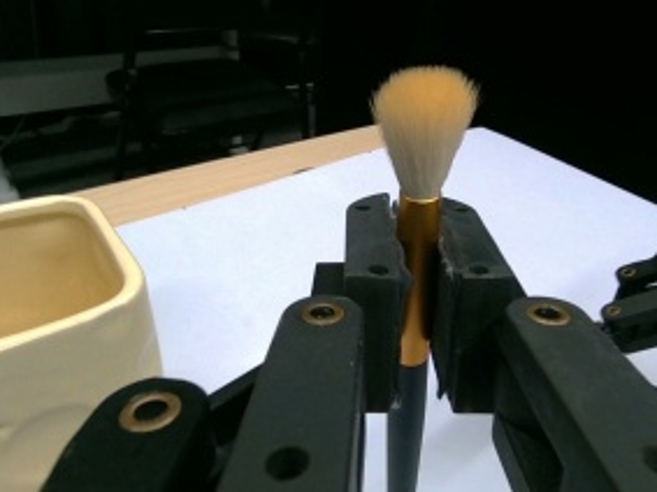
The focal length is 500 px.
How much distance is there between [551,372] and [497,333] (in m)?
0.019

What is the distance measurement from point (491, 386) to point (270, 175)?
1.469 feet

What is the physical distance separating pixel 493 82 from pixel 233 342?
121.7 cm

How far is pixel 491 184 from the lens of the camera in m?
0.491

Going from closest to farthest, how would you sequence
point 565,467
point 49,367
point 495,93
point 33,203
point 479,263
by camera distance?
point 565,467
point 479,263
point 49,367
point 33,203
point 495,93

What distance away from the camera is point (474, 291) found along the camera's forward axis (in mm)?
80

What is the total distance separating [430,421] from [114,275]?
0.169 metres

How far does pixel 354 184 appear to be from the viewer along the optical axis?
0.473 meters

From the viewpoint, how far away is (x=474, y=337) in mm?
83

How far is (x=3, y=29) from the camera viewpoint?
5.033 ft

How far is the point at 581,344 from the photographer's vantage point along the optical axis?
0.216 feet

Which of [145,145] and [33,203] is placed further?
[145,145]

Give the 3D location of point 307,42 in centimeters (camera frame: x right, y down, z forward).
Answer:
(-5.0, -52.3, 129.2)

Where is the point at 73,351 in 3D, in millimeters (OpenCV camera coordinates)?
(-78, 32, 162)

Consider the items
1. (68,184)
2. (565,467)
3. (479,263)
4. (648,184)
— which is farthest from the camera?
(68,184)

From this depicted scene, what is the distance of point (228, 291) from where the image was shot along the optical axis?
337 mm

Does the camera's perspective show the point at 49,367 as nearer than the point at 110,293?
Yes

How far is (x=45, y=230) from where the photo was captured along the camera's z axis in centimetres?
21.7

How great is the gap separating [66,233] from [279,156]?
0.349 meters

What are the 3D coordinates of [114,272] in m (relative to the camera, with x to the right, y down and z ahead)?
(-0.082, 0.010, 0.204)

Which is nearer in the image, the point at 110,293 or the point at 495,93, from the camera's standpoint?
the point at 110,293

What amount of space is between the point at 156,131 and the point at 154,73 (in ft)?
0.955

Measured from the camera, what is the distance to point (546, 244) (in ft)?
1.336
